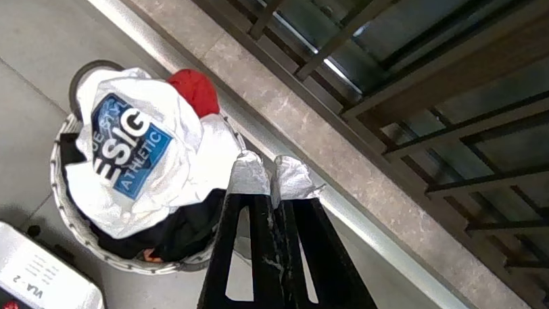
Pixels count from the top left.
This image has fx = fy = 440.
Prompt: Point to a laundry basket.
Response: (67, 205)

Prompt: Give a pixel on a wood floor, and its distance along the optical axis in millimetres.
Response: I can't see the wood floor here.

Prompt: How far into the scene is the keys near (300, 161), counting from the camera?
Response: I can't tell, because I don't see any keys.

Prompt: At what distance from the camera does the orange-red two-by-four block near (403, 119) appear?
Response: I can't tell, because I don't see any orange-red two-by-four block.

